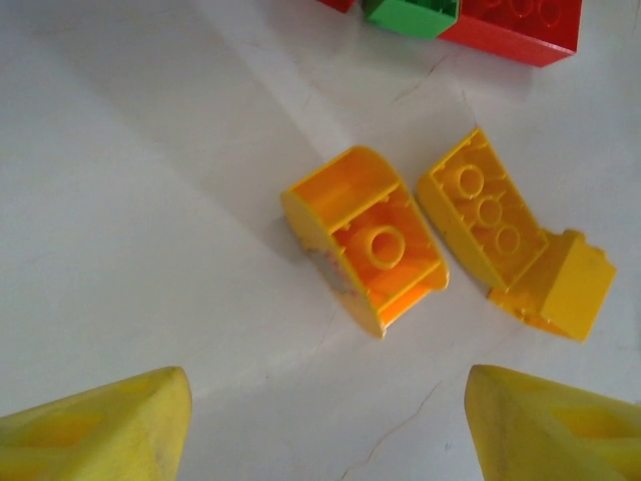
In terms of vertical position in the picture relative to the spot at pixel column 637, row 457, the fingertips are further up.
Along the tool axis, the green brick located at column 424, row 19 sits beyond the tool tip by 10.5 centimetres.
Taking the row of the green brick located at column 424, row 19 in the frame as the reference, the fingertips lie below it.
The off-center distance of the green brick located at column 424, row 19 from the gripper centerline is 3.8 centimetres to the right.
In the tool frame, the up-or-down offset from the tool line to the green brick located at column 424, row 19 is 8.3 centimetres up.
